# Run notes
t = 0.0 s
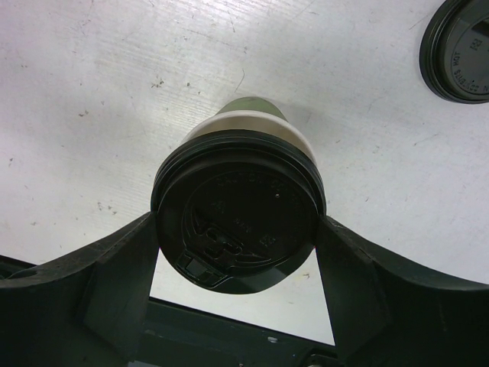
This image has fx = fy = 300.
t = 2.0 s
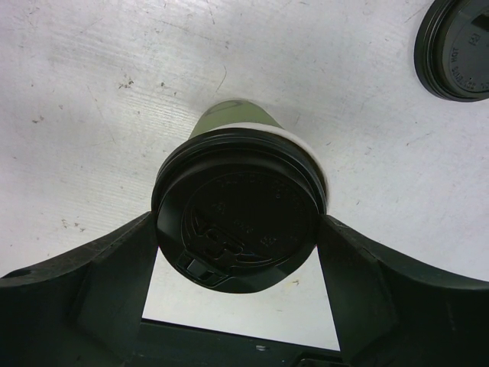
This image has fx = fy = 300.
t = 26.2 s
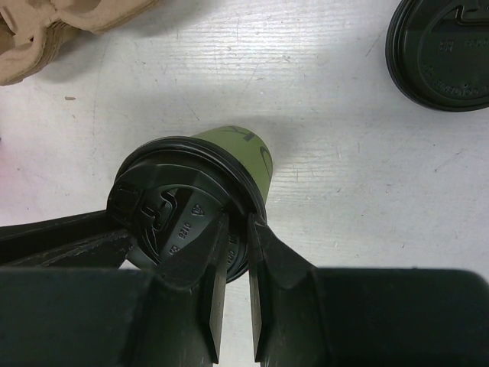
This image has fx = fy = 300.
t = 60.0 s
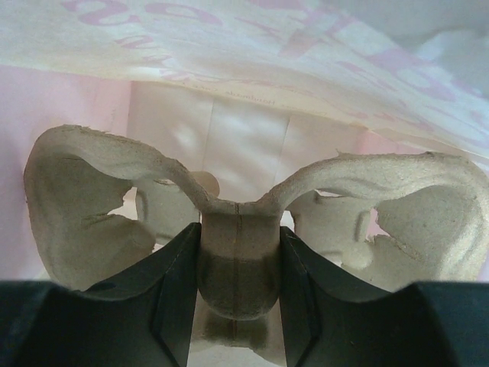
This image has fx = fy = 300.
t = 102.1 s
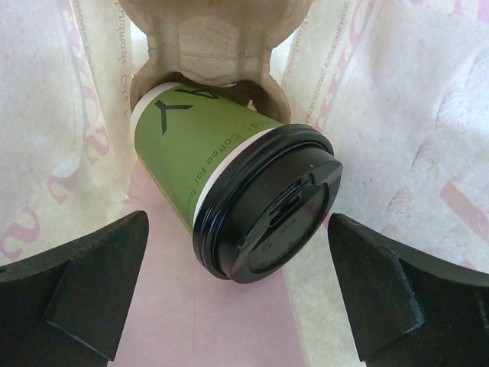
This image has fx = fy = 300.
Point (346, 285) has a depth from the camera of 12.3 centimeters.
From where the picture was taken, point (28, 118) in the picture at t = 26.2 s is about 30.7 centimeters away.
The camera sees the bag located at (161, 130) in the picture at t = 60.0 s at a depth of 27.1 centimeters.
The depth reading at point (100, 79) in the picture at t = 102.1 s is 23.2 centimeters.
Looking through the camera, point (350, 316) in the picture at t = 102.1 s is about 12.0 centimeters away.
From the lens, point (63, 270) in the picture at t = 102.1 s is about 8.0 centimeters away.
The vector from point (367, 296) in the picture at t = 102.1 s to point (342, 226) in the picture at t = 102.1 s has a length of 3.3 centimeters.
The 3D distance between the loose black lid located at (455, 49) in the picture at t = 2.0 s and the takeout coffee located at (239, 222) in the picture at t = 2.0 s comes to 19.7 centimeters.
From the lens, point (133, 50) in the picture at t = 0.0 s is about 25.0 centimeters away.
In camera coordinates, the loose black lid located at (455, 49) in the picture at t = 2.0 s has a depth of 20.6 centimeters.
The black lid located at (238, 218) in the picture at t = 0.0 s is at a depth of 13.8 centimeters.
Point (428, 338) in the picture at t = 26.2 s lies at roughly 2.9 centimeters from the camera.
